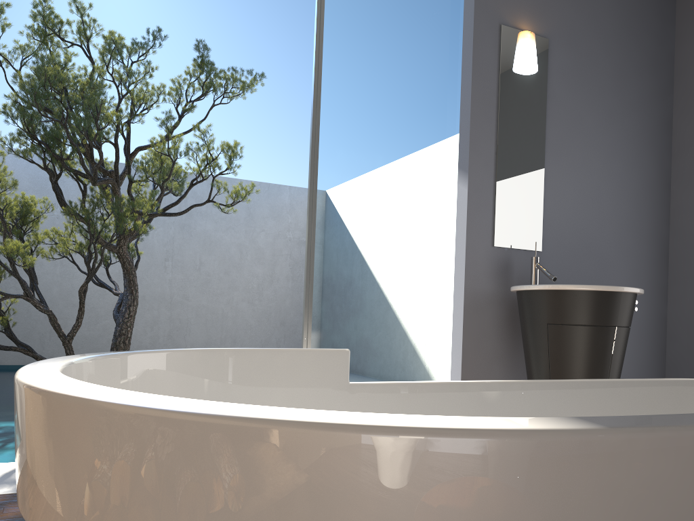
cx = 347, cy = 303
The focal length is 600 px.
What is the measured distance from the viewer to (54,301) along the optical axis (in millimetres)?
7822

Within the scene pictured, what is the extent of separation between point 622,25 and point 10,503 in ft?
14.1

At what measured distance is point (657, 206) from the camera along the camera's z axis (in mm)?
3992

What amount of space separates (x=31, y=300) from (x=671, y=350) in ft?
15.7

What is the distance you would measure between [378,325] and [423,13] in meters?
1.76

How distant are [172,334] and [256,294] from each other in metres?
1.35

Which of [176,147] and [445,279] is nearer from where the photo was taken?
[445,279]

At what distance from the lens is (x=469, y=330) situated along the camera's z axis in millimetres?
3332

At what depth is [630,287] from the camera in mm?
2838

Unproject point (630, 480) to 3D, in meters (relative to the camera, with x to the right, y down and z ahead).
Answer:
(0.20, 0.13, 0.43)

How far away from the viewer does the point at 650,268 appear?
3962 mm

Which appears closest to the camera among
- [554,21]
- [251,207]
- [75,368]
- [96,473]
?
[96,473]

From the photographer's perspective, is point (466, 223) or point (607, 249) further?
point (607, 249)

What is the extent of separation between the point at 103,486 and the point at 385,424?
0.23 m

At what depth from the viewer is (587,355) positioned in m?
2.87

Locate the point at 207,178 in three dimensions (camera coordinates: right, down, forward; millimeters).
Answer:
(-1148, -1033, 4919)

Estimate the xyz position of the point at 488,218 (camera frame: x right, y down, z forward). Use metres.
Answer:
(0.80, -0.49, 3.39)

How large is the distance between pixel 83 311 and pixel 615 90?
14.7ft

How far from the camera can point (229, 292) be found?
8.81 metres

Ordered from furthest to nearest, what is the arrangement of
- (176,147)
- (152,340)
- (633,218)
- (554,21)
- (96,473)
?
(152,340), (176,147), (633,218), (554,21), (96,473)

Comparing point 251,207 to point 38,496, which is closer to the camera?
point 38,496

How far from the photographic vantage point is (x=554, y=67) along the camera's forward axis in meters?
3.60

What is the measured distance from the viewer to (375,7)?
3.21 m
